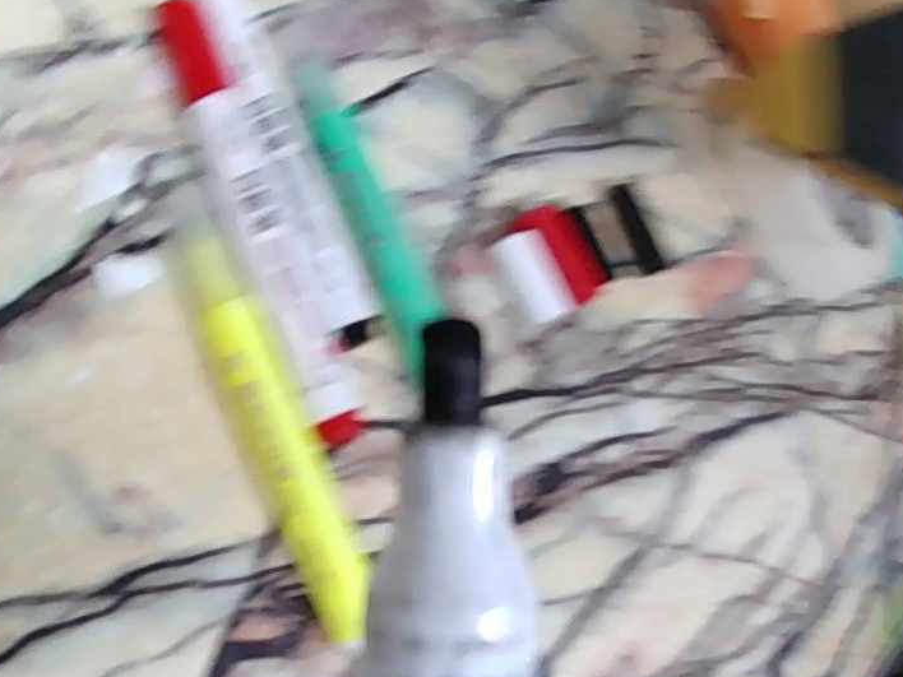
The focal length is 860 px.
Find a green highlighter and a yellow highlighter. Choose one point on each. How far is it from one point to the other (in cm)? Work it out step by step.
Green highlighter: pixel (403, 282), depth ≈ 24.9 cm
Yellow highlighter: pixel (290, 468), depth ≈ 21.2 cm
Offset in the image plane ≈ 5.9 cm
Depth offset = 24.9 − 21.2 = 3.7 cm
Distance = √(offset in the image plane² + depth offset²) = √(5.9² + 3.7²) = 7.0 cm
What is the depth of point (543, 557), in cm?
26.7
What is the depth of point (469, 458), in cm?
5.7
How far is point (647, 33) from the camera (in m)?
0.399
